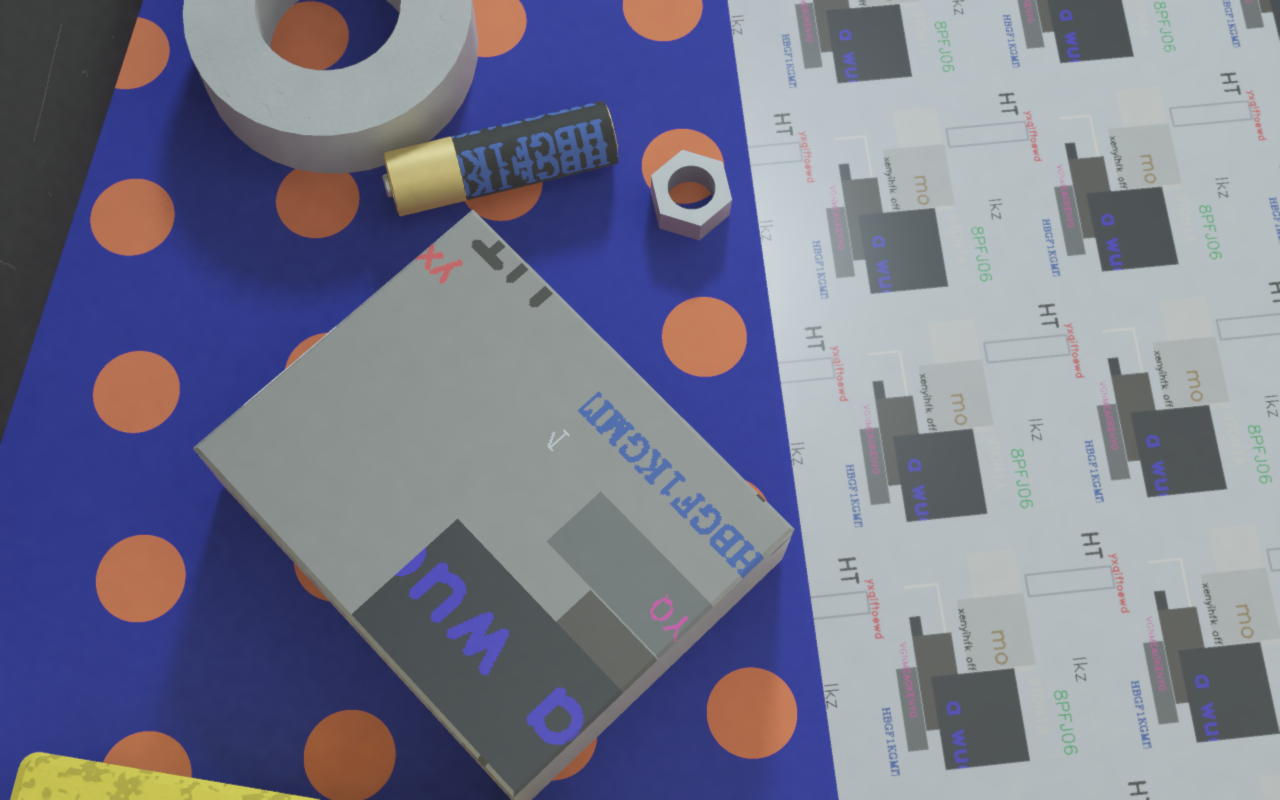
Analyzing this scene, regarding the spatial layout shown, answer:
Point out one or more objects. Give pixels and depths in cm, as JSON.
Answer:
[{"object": "battery", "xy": [500, 158], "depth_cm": 38.3}]

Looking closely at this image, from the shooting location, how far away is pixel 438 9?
38.7 cm

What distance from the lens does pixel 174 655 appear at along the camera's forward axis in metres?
0.36

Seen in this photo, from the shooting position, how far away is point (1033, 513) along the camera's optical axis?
1.15 meters

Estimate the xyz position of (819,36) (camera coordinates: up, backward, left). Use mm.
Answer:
(258, -1254, -127)

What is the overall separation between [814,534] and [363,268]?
78.3 centimetres

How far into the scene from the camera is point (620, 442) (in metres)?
0.35

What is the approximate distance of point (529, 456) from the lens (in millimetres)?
347

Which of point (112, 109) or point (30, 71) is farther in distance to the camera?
point (112, 109)

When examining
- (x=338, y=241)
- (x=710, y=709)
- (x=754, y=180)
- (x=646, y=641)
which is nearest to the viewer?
(x=646, y=641)

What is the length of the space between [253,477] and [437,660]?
51 mm

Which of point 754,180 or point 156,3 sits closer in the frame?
point 156,3

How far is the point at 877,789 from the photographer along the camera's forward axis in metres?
1.09

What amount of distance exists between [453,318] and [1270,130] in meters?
1.02

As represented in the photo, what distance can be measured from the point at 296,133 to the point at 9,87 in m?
0.06

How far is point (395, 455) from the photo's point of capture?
347 millimetres

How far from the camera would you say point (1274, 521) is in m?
1.15

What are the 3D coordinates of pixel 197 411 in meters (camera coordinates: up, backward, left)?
(-0.002, -0.378, 0.095)
